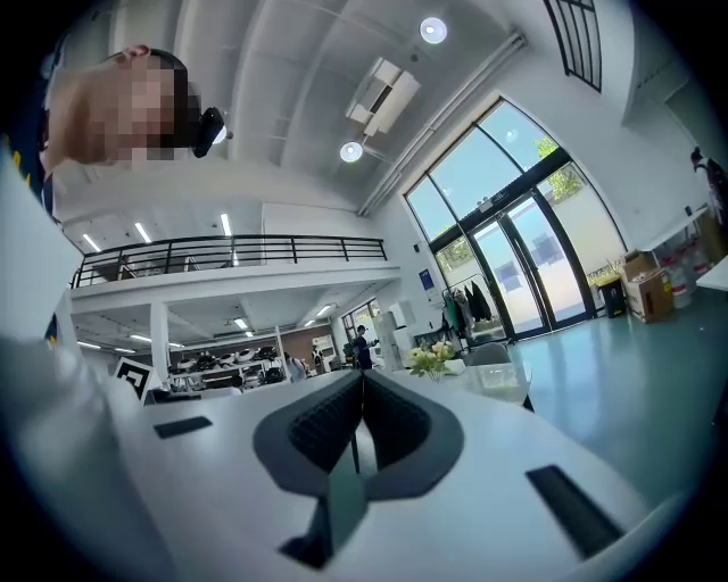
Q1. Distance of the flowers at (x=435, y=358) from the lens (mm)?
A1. 697 mm

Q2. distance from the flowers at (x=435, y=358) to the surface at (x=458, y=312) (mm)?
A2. 3100 mm

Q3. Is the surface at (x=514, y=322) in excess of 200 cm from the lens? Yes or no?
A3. Yes

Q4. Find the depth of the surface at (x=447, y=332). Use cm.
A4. 373 cm

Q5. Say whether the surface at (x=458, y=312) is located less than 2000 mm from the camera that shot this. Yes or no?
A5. No

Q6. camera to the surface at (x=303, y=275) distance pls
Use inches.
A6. 137 in

